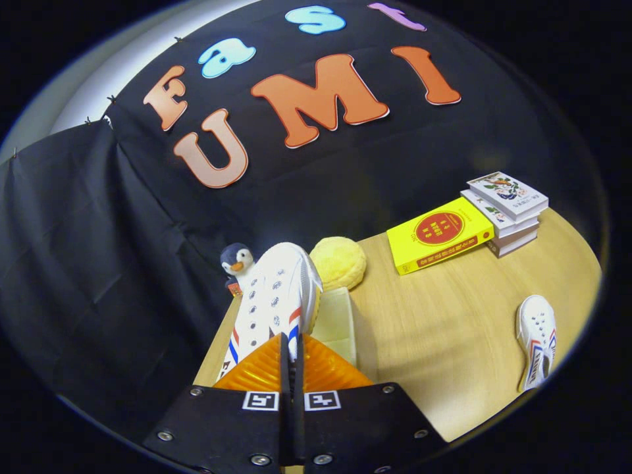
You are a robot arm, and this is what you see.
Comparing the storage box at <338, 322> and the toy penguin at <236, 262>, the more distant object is the toy penguin.
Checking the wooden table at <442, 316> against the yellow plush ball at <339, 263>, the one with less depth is the wooden table.
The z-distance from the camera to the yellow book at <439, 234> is 18 inches.
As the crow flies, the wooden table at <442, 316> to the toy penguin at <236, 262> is 21 inches.
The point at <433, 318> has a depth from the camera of 13 inches.
